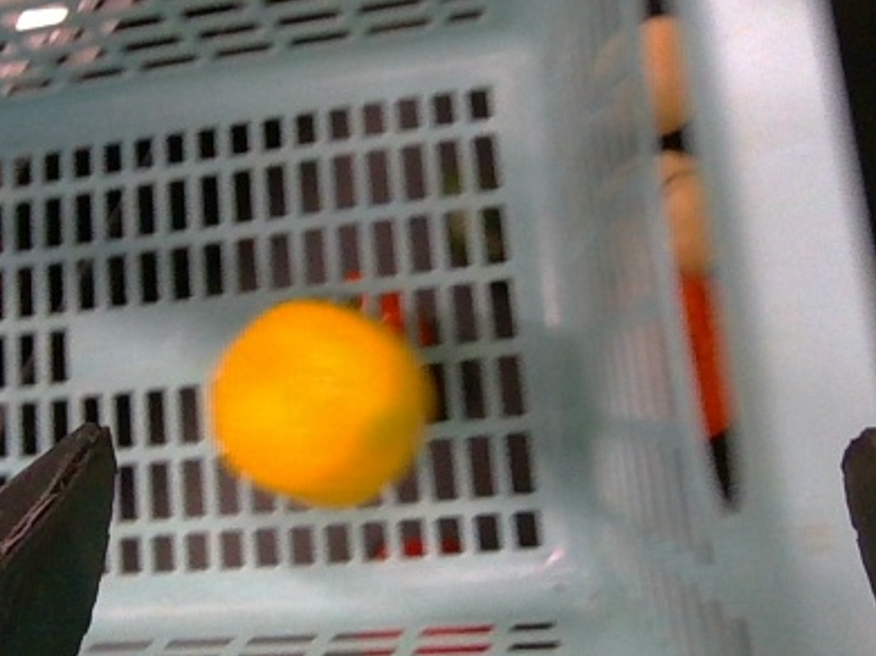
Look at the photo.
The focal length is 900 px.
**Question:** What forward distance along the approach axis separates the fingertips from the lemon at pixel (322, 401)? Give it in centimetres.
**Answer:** 14.6

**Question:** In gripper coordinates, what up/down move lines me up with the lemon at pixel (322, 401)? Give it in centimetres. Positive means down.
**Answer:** 11.0

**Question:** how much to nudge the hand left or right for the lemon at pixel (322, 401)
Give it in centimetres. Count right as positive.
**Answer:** -3.3

